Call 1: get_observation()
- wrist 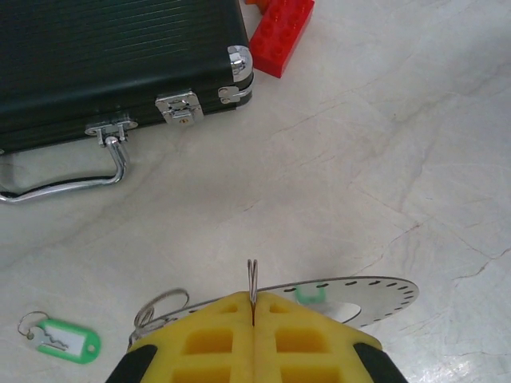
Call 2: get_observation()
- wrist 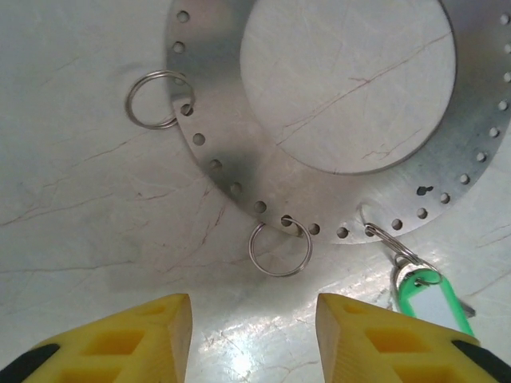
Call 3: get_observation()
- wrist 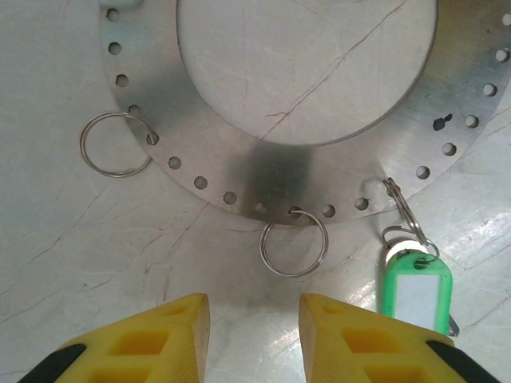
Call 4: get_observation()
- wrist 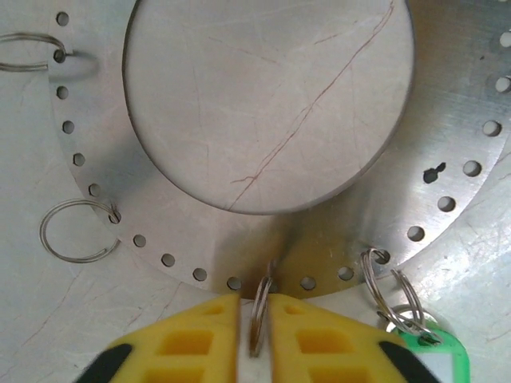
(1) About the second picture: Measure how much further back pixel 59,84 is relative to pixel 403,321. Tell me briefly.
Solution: Roughly 4.2 cm farther from the camera.
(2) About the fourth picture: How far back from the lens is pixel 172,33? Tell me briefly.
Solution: Depth: 9.6 cm.
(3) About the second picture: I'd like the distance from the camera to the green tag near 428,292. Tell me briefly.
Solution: About 12.5 cm from the camera.
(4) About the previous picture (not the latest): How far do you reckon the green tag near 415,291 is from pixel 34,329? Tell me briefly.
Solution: About 14.2 cm apart.
